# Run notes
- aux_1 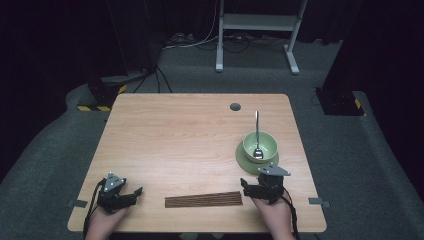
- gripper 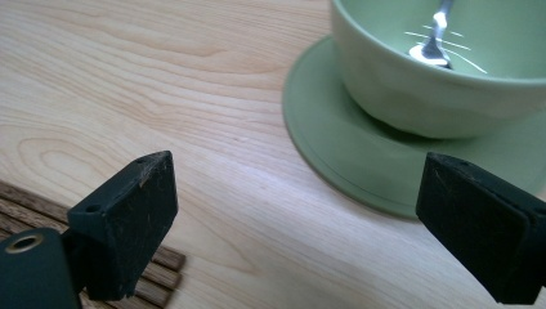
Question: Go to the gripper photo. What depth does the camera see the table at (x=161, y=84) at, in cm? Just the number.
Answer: 20.2

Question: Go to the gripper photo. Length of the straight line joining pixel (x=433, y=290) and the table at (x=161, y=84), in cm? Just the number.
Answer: 20.3

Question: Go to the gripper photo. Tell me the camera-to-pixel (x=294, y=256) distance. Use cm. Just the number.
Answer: 13.3

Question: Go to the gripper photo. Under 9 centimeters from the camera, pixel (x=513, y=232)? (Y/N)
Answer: Y

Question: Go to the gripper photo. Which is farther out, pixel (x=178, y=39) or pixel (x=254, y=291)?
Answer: pixel (x=178, y=39)

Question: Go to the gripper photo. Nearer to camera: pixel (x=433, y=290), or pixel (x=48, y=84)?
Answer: pixel (x=433, y=290)

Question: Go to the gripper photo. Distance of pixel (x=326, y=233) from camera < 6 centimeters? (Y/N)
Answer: N

